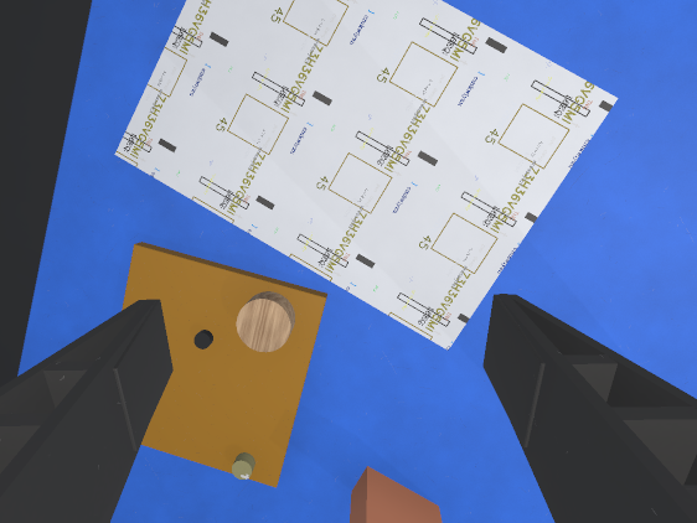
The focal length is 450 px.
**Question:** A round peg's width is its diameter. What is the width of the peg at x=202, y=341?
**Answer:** around 13 millimeters

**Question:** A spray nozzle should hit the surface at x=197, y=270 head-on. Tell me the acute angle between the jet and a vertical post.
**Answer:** around 1°

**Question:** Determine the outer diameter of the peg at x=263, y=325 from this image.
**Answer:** around 40 millimeters

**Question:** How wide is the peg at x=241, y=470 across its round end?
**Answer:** around 16 millimeters

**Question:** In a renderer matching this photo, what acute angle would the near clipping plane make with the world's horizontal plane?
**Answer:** around 12°

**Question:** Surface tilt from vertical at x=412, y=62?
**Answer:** around 90°

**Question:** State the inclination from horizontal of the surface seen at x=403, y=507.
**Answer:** around 90°

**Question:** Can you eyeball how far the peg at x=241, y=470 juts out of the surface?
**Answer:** around 10 millimeters

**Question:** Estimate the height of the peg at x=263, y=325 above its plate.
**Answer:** around 20 millimeters

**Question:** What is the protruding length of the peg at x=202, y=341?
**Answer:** around 6 millimeters

